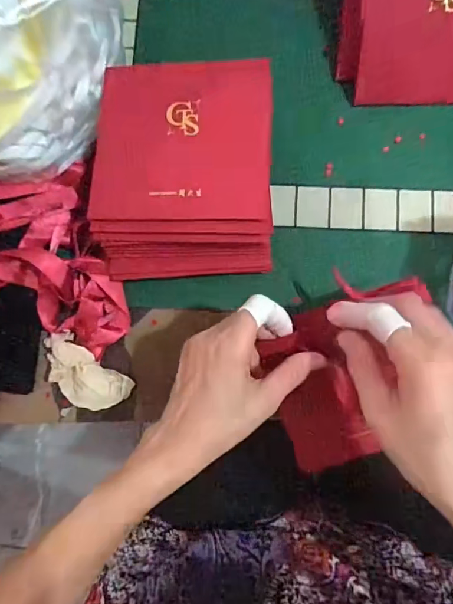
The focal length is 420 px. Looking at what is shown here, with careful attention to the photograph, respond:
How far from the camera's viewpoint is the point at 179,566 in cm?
41.0

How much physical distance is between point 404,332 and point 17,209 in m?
0.331

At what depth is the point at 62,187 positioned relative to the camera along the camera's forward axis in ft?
1.260

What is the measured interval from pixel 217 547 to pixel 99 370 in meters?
0.210

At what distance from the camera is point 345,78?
0.412m

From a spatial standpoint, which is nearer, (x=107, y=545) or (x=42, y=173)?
(x=107, y=545)

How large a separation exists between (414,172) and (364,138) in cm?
5.7

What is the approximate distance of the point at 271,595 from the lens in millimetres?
380

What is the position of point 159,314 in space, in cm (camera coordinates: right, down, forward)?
(-6.4, 1.2, 40.3)

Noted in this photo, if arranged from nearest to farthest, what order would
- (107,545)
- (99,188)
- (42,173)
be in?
1. (107,545)
2. (99,188)
3. (42,173)

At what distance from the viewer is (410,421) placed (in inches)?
9.75

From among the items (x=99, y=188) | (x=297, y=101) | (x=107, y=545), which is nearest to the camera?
(x=107, y=545)

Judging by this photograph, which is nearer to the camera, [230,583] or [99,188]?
[99,188]

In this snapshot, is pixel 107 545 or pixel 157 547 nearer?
pixel 107 545

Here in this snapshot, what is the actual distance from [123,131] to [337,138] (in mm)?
204

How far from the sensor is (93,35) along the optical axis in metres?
0.334

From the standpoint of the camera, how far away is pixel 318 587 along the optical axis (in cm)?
38.8

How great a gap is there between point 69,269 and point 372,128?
31.5 cm

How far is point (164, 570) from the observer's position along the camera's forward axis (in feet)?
1.363

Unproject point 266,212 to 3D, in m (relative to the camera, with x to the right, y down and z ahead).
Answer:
(0.033, -0.074, 0.350)

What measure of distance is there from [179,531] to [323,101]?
467 millimetres

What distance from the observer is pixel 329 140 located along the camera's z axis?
1.355 ft

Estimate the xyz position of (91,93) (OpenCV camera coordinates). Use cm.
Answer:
(-11.5, -17.7, 36.1)
